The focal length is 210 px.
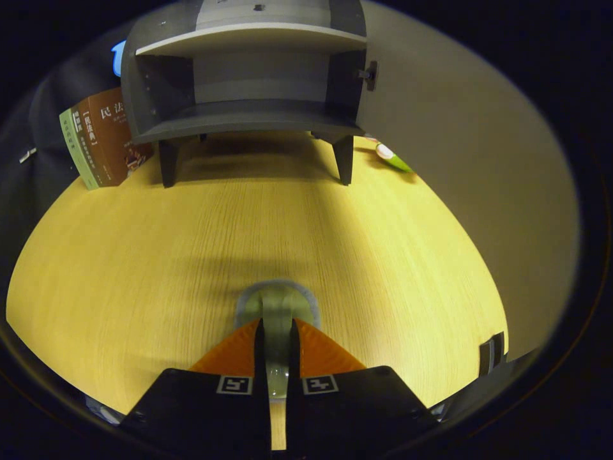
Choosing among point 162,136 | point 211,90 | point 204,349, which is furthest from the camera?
point 211,90

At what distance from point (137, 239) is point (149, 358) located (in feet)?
0.616

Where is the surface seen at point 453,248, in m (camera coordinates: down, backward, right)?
(0.033, -0.303, 0.263)

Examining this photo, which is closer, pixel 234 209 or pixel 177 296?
pixel 177 296

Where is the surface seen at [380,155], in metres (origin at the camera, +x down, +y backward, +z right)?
(-0.213, -0.474, 0.189)

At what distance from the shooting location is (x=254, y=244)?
0.251 meters

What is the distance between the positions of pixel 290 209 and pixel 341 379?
26.5cm

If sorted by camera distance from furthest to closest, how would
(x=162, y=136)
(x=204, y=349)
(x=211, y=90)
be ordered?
(x=211, y=90) > (x=162, y=136) > (x=204, y=349)

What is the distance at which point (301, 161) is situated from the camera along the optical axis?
16.44 inches

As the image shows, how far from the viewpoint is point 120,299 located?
161 millimetres

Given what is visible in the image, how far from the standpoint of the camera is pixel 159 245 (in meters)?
0.225

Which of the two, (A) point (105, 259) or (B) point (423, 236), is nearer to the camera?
(A) point (105, 259)

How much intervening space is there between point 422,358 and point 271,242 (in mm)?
253

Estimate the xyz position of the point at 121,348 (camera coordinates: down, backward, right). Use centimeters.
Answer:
(14.9, -12.0, -19.6)

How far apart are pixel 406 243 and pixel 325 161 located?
25.8cm

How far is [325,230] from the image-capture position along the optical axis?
0.286 m

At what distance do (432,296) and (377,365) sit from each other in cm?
12.8

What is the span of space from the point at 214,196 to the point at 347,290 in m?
0.249

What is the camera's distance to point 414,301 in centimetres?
22.4

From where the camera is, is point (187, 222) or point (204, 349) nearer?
point (204, 349)

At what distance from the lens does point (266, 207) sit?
0.300 m

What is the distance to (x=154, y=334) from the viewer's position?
0.147 meters

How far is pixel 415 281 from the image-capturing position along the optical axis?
0.804 ft
